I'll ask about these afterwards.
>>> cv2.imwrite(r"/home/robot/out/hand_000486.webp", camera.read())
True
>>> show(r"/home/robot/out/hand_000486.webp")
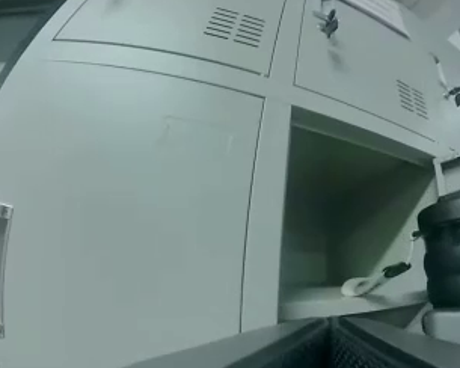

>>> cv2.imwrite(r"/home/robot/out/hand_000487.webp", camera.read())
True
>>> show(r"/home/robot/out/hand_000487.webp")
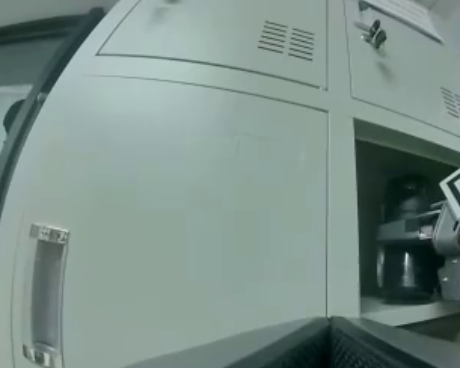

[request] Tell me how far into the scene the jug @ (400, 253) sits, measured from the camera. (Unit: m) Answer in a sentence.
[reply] In camera coordinates, the jug @ (400, 253) has a depth of 0.226 m.
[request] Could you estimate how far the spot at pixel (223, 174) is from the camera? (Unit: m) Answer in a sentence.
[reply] In this image, the depth of the spot at pixel (223, 174) is roughly 0.199 m.
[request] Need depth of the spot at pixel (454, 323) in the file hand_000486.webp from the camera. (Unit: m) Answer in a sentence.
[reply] The camera sees the spot at pixel (454, 323) in the file hand_000486.webp at a depth of 0.087 m.
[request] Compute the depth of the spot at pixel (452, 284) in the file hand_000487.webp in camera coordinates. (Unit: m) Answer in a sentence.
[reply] The camera sees the spot at pixel (452, 284) in the file hand_000487.webp at a depth of 0.138 m.
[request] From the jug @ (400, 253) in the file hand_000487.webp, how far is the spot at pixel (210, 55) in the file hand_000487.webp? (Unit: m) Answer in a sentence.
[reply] The actual distance between the jug @ (400, 253) in the file hand_000487.webp and the spot at pixel (210, 55) in the file hand_000487.webp is close to 0.335 m.
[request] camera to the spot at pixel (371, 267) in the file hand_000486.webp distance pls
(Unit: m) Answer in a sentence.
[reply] As far as I can tell, the spot at pixel (371, 267) in the file hand_000486.webp is 0.388 m from the camera.
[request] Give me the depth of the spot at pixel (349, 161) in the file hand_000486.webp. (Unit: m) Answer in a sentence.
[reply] The distance from the camera to the spot at pixel (349, 161) in the file hand_000486.webp is 0.410 m.
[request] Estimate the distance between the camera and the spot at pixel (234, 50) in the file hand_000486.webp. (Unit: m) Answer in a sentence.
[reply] The spot at pixel (234, 50) in the file hand_000486.webp lies at roughly 0.262 m from the camera.
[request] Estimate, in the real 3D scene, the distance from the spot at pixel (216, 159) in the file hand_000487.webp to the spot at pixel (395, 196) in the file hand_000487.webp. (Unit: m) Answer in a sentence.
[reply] The distance of the spot at pixel (216, 159) in the file hand_000487.webp from the spot at pixel (395, 196) in the file hand_000487.webp is about 0.253 m.
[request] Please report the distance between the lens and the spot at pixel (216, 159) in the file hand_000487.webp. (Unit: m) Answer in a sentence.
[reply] The distance between the lens and the spot at pixel (216, 159) in the file hand_000487.webp is 0.204 m.
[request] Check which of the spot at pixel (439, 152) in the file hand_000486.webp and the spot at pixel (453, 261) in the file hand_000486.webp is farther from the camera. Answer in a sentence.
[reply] Of the spot at pixel (439, 152) in the file hand_000486.webp and the spot at pixel (453, 261) in the file hand_000486.webp, the one sitting further away is the spot at pixel (439, 152) in the file hand_000486.webp.
